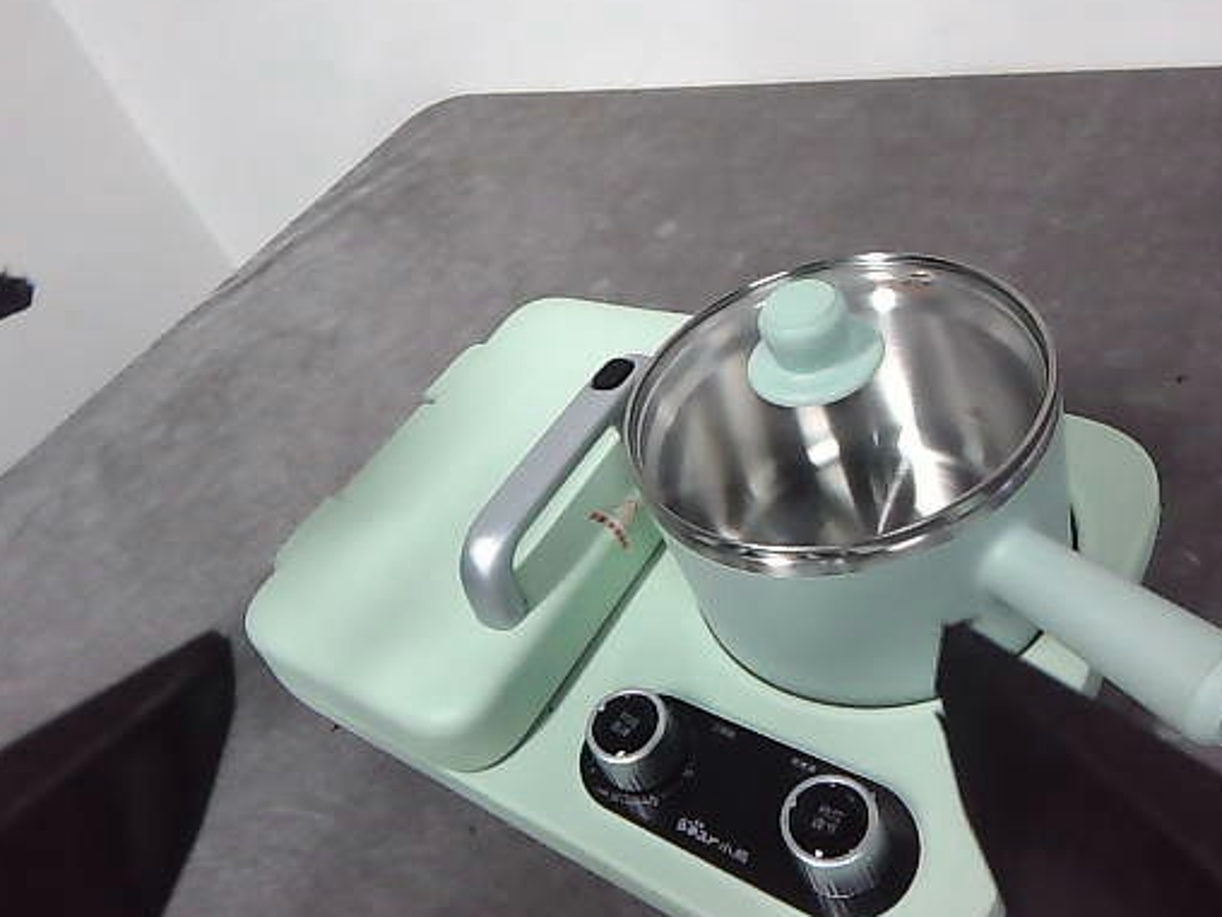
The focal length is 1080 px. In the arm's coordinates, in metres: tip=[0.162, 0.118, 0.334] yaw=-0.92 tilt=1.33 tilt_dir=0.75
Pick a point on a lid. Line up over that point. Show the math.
Lid: pixel (862, 400)
Spot straight below the gripper: below the image
Error right in the image ≈ 0.042 m
Error up in the image ≈ 0.230 m
Image right, in the arm's axes = (cos(yaw), sin(yaw)) = (cos(-0.92), sin(-0.92)) = (0.606, -0.796)
Image up, in the arm's axes = (-sin(yaw), cos(yaw)) = (0.796, 0.606)
Move = error right * image right + error up * image up = 0.042 * (0.606, -0.796) + 0.230 * (0.796, 0.606) = (0.209, 0.106) m
New position = tip + move = (0.162, 0.118) + (0.209, 0.106) = (0.371, 0.224) m
Length of the move = sqrt(0.209^2 + 0.106^2) = 0.234 m
Lined up before the move (within 0.02 m)? 0.234 >= 0.02, so no
